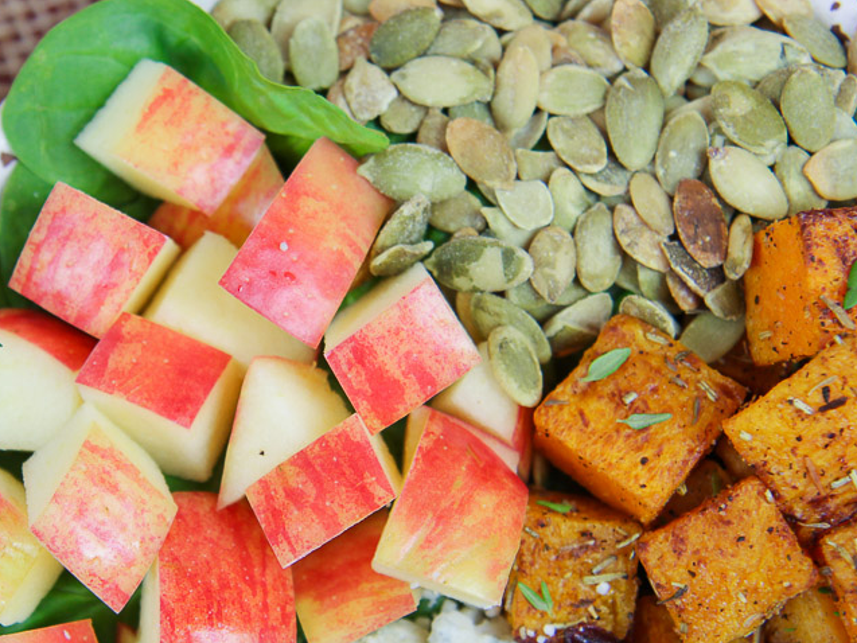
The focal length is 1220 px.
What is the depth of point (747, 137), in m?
0.153
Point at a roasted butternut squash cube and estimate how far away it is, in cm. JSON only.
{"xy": [833, 439], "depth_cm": 14.3}
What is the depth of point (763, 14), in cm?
15.7
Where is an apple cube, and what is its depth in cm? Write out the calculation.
Position in the image: (310, 242)
Edge pixels: (272, 320), (350, 156)
Apparent span = √((350 - 272)² + (320 - 156)²) = 182 px
Physical span ≈ 2.2 cm
Depth = focal length × physical span / apparent span = 1220 × 2.2 / 182 = 14.7 cm
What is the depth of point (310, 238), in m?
0.150
